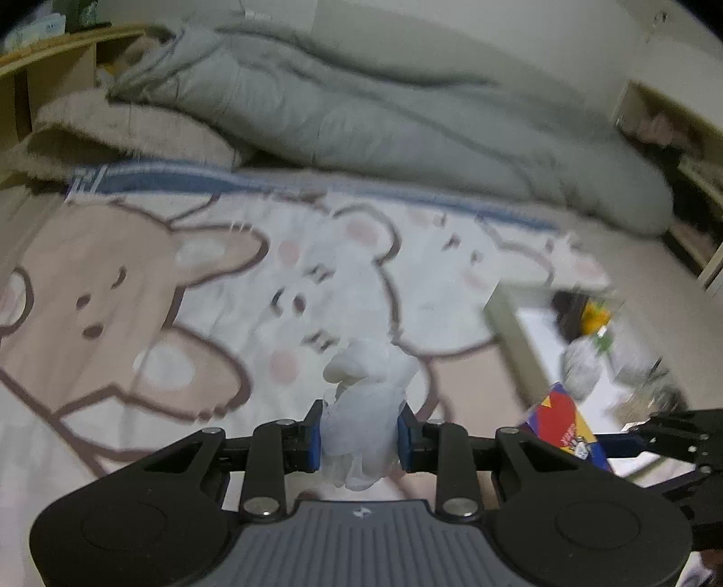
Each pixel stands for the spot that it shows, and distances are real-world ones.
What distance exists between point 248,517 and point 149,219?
45.9cm

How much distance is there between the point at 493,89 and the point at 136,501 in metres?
1.234

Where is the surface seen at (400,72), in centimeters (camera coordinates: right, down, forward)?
(11.0, -71.6, 73.7)

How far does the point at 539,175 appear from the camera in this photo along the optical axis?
2.358 feet

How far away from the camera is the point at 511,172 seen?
0.698 metres

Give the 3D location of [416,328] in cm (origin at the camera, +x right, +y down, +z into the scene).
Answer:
(6.2, -0.2, 37.4)

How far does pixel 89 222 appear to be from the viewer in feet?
1.108

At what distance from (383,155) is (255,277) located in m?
0.403

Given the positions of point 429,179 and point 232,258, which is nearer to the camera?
point 232,258

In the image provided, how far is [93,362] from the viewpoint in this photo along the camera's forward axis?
23.9 centimetres

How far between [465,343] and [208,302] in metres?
0.289

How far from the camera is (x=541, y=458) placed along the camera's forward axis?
7.9cm

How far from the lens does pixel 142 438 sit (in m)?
0.216

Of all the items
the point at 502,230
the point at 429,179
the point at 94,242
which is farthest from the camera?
the point at 429,179

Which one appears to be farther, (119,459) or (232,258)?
(232,258)

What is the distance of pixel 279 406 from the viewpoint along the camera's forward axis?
27.8 centimetres

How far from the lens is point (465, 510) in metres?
0.059

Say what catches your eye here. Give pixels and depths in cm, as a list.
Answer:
- crumpled white tissue wad [363, 406]: 12.9 cm
- bear-print bedsheet [135, 315]: 29.3 cm
- beige fleece blanket [126, 131]: 37.2 cm
- rolled grey duvet [384, 112]: 61.7 cm
